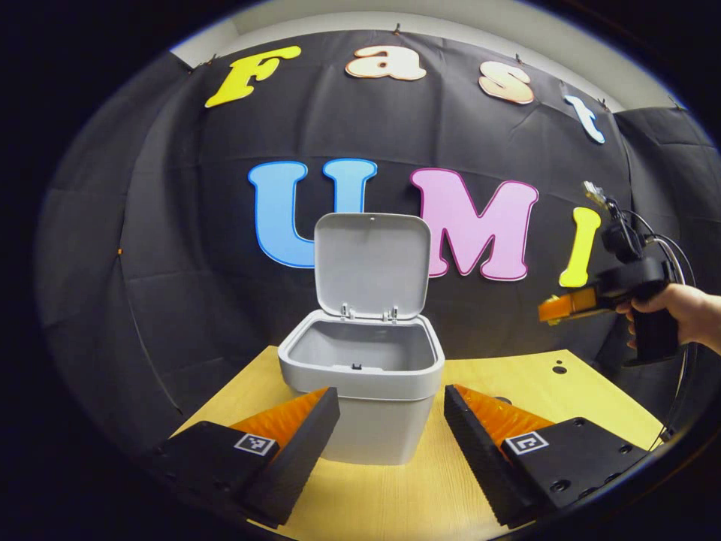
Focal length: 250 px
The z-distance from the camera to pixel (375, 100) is 476 millimetres.
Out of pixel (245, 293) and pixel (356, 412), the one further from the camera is pixel (245, 293).
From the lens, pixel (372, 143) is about 511 millimetres away.
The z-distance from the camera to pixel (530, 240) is 539 millimetres.
